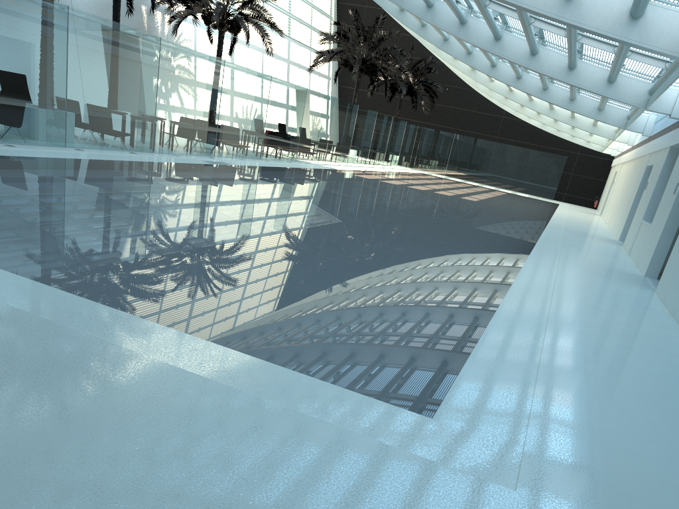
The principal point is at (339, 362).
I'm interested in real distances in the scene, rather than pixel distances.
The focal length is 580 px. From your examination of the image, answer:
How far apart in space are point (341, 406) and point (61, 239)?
12.6 feet

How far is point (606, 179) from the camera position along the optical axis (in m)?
35.8

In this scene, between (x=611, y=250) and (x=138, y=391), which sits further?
(x=611, y=250)

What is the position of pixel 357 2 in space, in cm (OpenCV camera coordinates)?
(116, -2368, 3810)

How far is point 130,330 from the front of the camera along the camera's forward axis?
390 cm

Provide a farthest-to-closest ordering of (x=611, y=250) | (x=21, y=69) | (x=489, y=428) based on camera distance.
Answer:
(x=611, y=250)
(x=21, y=69)
(x=489, y=428)

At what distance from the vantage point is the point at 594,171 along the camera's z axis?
35885 millimetres

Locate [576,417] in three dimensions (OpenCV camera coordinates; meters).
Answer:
(1.62, 0.38, 3.94)

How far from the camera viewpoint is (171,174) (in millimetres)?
11911

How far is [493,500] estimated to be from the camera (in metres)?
2.78

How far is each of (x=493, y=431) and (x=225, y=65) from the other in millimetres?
16167

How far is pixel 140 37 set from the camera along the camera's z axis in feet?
43.3

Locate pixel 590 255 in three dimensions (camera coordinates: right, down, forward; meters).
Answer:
(5.60, -2.38, 12.89)

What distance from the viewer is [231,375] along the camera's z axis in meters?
3.55

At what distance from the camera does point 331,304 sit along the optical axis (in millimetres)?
5460

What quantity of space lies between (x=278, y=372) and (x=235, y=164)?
576 inches

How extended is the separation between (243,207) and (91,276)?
5354 millimetres

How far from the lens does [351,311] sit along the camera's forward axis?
17.6 feet

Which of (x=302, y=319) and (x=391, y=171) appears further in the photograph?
(x=391, y=171)

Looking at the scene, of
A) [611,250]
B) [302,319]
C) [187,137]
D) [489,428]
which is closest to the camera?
[489,428]

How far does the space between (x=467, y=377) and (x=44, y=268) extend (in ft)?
11.7

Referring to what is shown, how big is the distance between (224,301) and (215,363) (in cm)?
137

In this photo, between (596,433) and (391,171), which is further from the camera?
(391,171)
